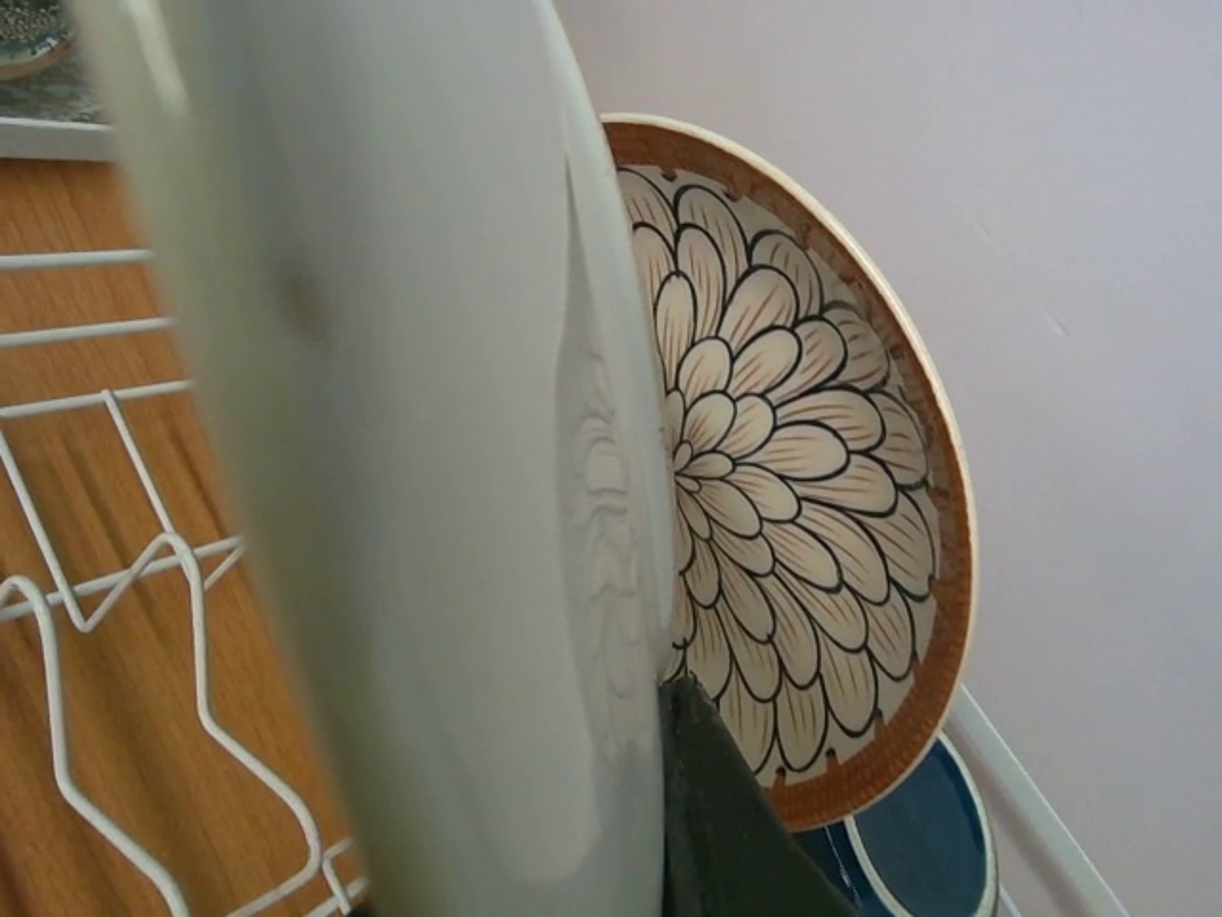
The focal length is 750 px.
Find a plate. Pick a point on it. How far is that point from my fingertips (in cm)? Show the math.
Where the fingertips would meet: pixel (621, 709), depth ≈ 9.6 cm
Plate: pixel (825, 530), depth ≈ 20.0 cm
Ahead = object depth - fingertip depth = 20.0 - 9.6 = 10.4 cm
Right of the fingertips ≈ 5.6 cm
Down from the fingertips ≈ -1.2 cm
Distance = √(ahead² + right² + down²) = √(10.4² + 5.6² + (-1.2)²) = 11.9 cm
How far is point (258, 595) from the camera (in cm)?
24.7
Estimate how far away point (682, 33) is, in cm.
36.0
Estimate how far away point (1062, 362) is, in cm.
28.4
